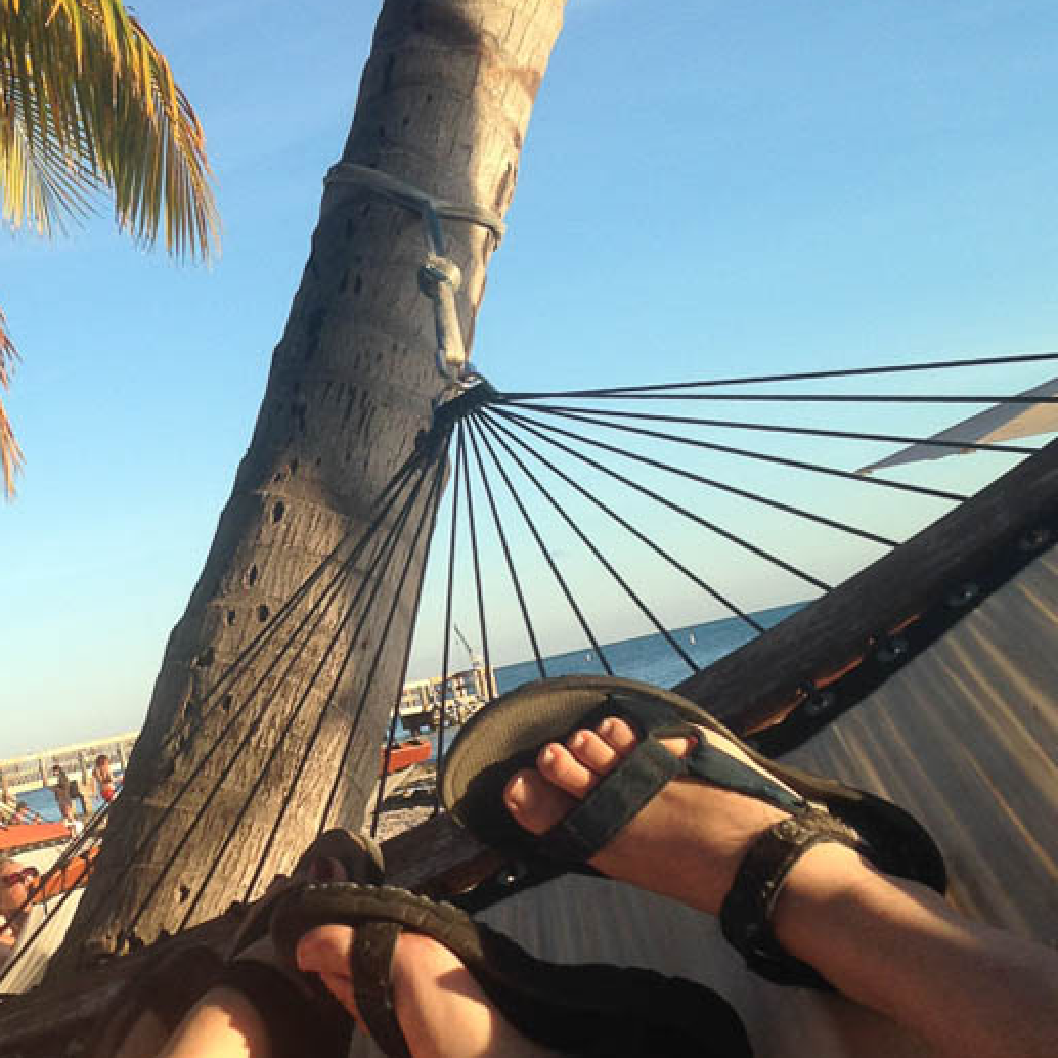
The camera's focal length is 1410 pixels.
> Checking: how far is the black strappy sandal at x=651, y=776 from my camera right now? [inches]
Approx. 27.6 in
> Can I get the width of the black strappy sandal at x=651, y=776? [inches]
Approx. 3.8 in
